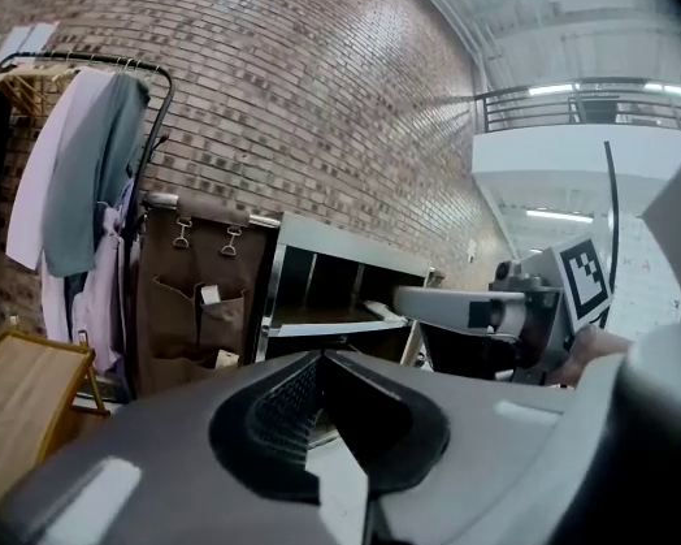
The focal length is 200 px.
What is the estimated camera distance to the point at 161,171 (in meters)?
0.560

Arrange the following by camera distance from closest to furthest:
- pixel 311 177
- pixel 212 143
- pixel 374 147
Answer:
pixel 212 143 < pixel 311 177 < pixel 374 147

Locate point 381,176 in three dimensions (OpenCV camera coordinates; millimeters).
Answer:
(302, -678, 1298)

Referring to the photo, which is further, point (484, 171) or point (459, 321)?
point (484, 171)

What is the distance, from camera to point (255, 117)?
731 millimetres

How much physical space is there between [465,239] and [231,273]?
2.864 metres

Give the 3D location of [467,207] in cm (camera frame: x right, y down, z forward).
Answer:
(170.5, -83.4, 233.7)

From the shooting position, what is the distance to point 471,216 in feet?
8.105

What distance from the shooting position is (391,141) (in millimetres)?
1290

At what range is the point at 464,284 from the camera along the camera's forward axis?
2.734 m

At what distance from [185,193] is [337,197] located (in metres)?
0.808

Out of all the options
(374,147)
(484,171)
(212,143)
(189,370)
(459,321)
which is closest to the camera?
(459,321)

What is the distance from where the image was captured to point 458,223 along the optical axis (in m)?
2.217

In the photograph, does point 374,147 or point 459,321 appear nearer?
point 459,321

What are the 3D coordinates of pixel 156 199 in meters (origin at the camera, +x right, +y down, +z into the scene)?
(-0.367, -0.144, 0.278)

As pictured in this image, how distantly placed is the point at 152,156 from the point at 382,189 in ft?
4.452

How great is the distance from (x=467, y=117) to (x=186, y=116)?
3282 mm

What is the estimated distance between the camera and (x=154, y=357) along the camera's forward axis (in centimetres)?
33.5

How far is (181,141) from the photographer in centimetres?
57.2

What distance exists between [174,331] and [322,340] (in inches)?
34.21

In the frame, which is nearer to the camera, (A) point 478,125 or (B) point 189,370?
(B) point 189,370

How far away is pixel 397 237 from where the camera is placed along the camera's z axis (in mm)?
1529

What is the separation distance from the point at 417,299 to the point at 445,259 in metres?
2.306
